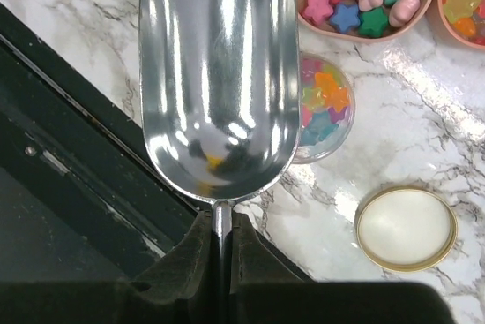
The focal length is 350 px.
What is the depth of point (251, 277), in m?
0.08
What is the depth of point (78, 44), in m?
0.35
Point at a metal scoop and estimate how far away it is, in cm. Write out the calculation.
Pixel: (219, 49)
Edge pixels: (144, 128), (299, 126)
Apparent size = √((299 - 144)² + (128 - 126)²) = 155 px
Actual size ≈ 6.0 cm
Distance from the camera = focal length × actual size / apparent size = 350 × 6.0 / 155 = 13.5 cm
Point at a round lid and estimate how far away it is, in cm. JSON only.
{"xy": [406, 226], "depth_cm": 32.6}
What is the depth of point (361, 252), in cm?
34.6
